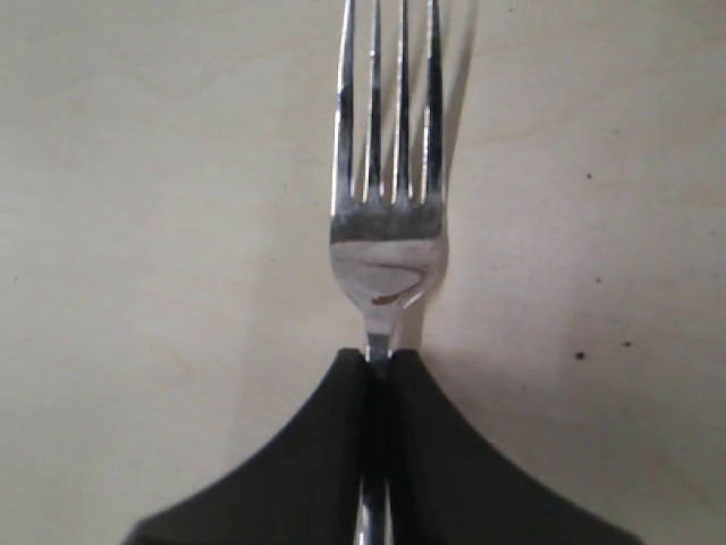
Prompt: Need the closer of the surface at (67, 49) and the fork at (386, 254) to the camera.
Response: The fork at (386, 254)

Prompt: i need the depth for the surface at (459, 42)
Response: 13.0 cm

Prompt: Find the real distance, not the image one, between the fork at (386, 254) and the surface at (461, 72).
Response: 4.6 cm

